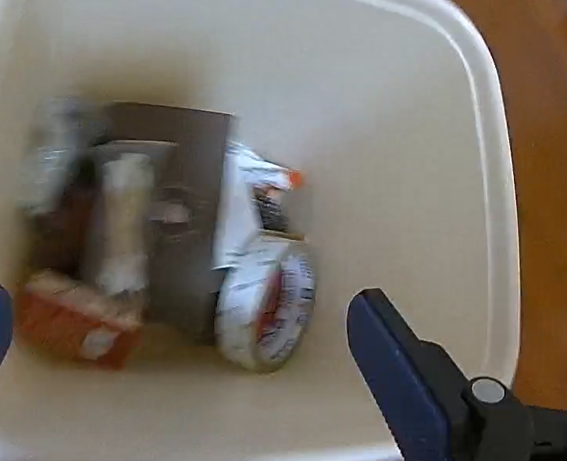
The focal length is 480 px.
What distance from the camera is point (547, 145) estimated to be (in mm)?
658

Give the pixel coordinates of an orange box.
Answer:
(79, 326)

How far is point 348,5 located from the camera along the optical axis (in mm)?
209

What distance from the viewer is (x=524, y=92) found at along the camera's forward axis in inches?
25.90

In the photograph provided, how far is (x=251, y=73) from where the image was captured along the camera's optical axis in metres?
0.255

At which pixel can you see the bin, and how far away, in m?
(481,72), 0.219 m

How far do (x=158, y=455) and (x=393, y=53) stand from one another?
0.695 feet

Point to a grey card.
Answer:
(188, 212)

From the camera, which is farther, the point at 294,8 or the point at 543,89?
the point at 543,89

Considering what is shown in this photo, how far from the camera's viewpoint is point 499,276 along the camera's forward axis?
20.0 cm

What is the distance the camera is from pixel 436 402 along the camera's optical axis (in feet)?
0.266

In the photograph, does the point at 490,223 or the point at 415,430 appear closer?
the point at 415,430

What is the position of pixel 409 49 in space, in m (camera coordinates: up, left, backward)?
(0.089, -0.068, -0.231)

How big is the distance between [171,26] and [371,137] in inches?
5.23

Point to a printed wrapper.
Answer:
[265, 186]

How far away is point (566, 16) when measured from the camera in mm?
800

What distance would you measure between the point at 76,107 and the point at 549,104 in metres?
0.719

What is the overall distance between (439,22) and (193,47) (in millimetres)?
127

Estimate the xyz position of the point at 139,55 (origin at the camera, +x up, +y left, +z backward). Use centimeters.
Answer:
(9.1, 7.3, -23.2)

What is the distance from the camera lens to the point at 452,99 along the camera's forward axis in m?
0.230

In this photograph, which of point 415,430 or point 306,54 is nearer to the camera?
point 415,430
